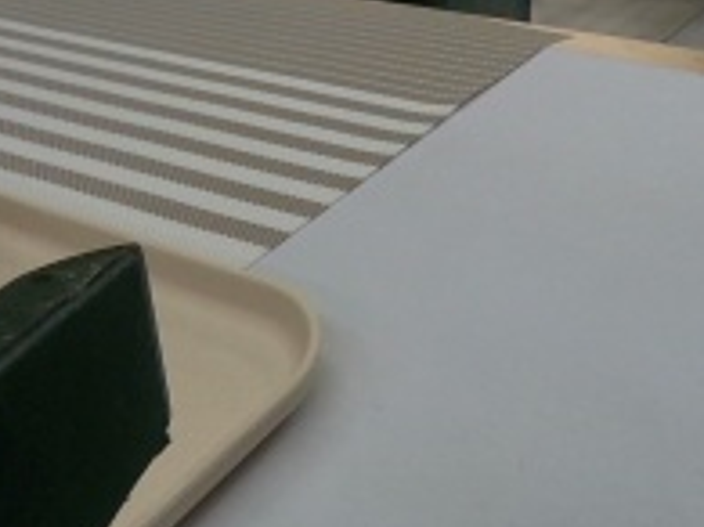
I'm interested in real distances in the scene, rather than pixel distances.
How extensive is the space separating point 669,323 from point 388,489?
0.099m

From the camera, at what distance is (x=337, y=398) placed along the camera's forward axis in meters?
0.211

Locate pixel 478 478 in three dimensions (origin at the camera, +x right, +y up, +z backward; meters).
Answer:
(0.030, -0.051, -0.181)

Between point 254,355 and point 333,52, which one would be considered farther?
point 333,52

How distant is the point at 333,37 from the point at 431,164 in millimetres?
178

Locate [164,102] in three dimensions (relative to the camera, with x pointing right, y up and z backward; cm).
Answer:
(-8.7, 7.7, -39.9)

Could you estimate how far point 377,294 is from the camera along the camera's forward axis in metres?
0.249

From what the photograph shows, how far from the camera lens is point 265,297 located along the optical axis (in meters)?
0.233

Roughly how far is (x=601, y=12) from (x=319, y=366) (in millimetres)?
3065

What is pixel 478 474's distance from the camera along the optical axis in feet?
0.598

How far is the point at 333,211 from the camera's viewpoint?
11.66 inches

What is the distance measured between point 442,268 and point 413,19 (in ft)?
0.944

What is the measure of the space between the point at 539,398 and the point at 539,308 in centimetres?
4.0

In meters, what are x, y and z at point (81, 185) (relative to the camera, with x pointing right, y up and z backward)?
(-0.103, 0.030, -0.331)

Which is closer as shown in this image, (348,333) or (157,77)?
(348,333)

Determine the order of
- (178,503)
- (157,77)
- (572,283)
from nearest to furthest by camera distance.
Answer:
(178,503), (572,283), (157,77)

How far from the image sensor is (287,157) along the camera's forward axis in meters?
0.338

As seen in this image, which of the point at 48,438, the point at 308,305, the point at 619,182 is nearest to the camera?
the point at 48,438

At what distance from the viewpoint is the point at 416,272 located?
0.257 metres

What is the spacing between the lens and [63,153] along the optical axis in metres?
0.359

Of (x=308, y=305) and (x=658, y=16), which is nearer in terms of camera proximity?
(x=308, y=305)

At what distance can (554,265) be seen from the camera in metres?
0.252
